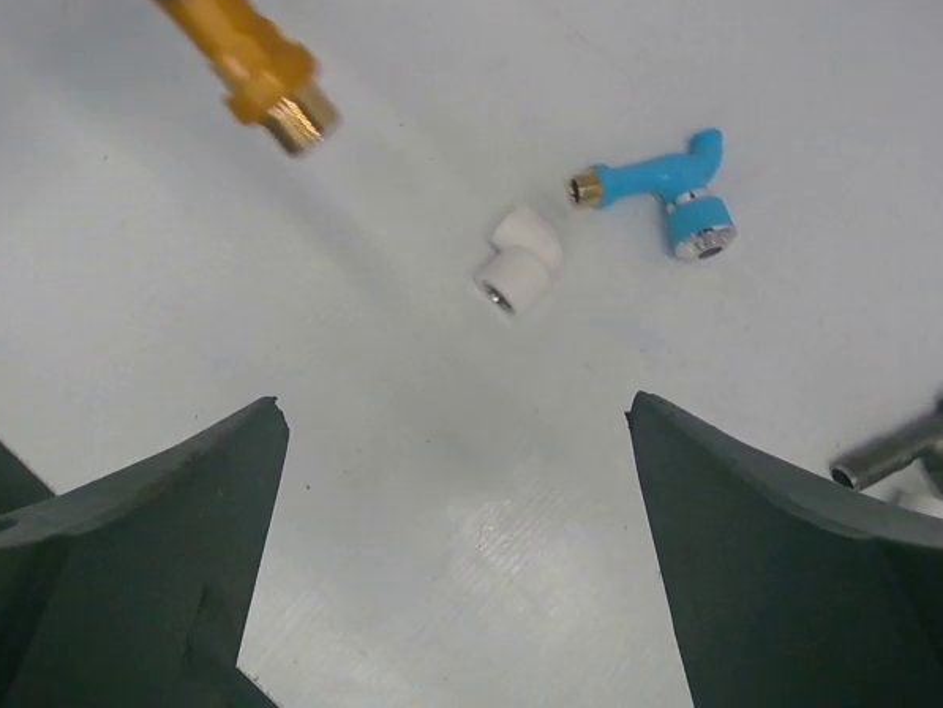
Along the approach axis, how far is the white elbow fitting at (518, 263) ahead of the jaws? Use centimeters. roughly 18.3cm
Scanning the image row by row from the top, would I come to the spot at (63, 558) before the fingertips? no
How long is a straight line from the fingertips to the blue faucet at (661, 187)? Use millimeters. roughly 299mm
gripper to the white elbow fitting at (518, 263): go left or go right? right
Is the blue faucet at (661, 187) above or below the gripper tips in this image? above
